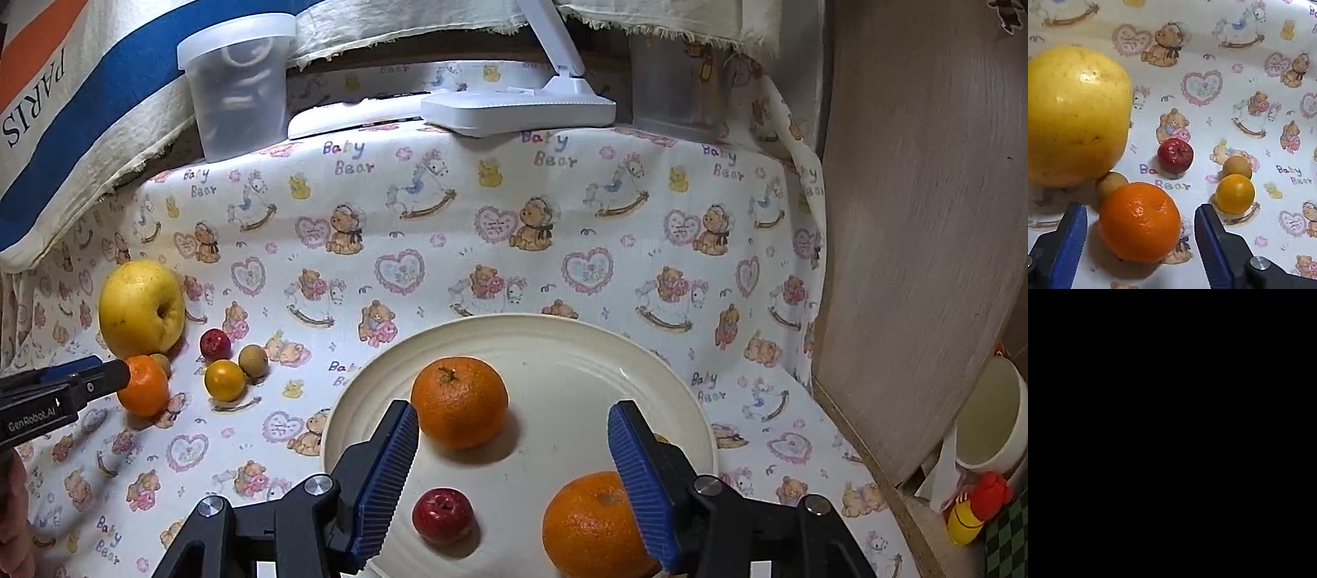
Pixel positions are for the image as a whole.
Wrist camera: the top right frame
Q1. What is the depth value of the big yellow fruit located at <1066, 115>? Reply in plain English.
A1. The big yellow fruit located at <1066, 115> lies at roughly 13.1 cm from the camera.

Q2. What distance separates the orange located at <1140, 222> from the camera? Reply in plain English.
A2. The camera is separated from the orange located at <1140, 222> by 13.1 cm.

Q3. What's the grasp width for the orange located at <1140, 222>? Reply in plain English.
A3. The span of the orange located at <1140, 222> from edge to edge is 4.4 cm.

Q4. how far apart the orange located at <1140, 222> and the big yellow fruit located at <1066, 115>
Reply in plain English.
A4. Between the orange located at <1140, 222> and the big yellow fruit located at <1066, 115>, the distance is 6.3 cm.

